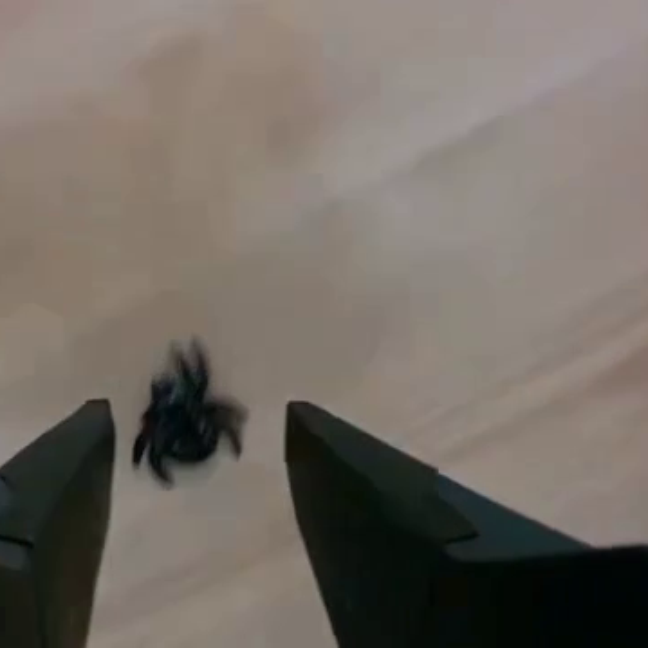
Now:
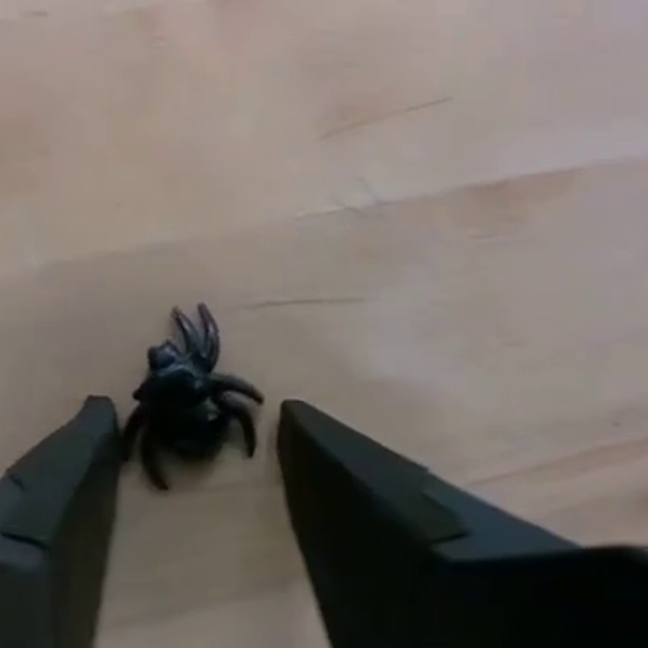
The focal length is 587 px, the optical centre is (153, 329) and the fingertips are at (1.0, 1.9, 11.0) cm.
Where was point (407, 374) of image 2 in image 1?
[379, 346]
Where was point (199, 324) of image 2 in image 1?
[193, 352]
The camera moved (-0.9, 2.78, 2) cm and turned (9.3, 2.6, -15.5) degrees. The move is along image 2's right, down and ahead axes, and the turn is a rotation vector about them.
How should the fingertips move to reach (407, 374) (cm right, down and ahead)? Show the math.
In image 1: (379, 346)
Lens distortion: small
Without the rotation = (379, 346) rotated by (-9.3, -2.6, 15.5) degrees = (329, 498)
Parallax in y = 498 - 374 = 124 px
Pixels from centre = 498 - 329 = 169 px
Depth = (focal length × move down - pixels from centre × move ahead) / parallax = (587 × 2.78 - 169 × 2) / 124 = (1631.86 - 338) / 124 = 1293.86 / 124 = 10.4 cm
Right of the camera = (x - centre x) × depth / focal length = (407 - 153) × 10.4 / 587 = 4.5 cm
Down from the camera = (y - centre y) × depth / focal length = (374 - 329) × 10.4 / 587 = 0.8 cm
From the fingertips = (right, down, depth) - fingertips = (4.5, 0.8, 10.4) - (1.0, 1.9, 11.0) = (3.5, -1.1, -0.6) cm
If I closed now, would that point be between the fingertips? maybe
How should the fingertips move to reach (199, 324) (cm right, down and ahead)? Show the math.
In image 1: (193, 352)
Lens distortion: small
Without the rotation = (193, 352) rotated by (-9.3, -2.6, 15.5) degrees = (146, 454)
Parallax in y = 454 - 324 = 130 px
Pixels from centre = 454 - 329 = 125 px
Depth = (focal length × move down - pixels from centre × move ahead) / parallax = (587 × 2.78 - 125 × 2) / 130 = (1631.86 - 250) / 130 = 1381.86 / 130 = 10.6 cm
Right of the camera = (x - centre x) × depth / focal length = (199 - 153) × 10.6 / 587 = 0.8 cm
Down from the camera = (y - centre y) × depth / focal length = (324 - 329) × 10.6 / 587 = -0.1 cm
From the fingertips = (right, down, depth) - fingertips = (0.8, -0.1, 10.6) - (1.0, 1.9, 11.0) = (-0.2, -2.0, -0.4) cm
If I closed now, would that point be between the fingertips? no
